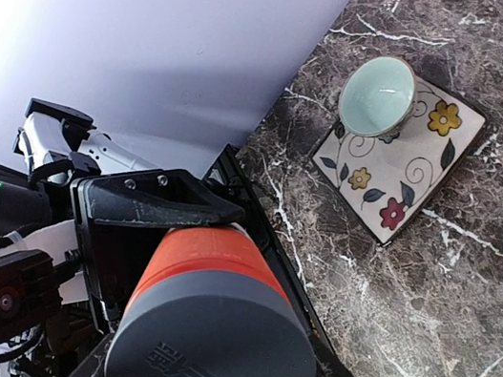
how far forward along the approach axis is the floral tile relative to the finger tips
No need to be exact. Say it as you would aloud.
=> Twelve inches
How big is the sideways gap from the hand to the floral tile, and which way? No need to be exact. Say it as you would aloud.
=> Ten inches to the right
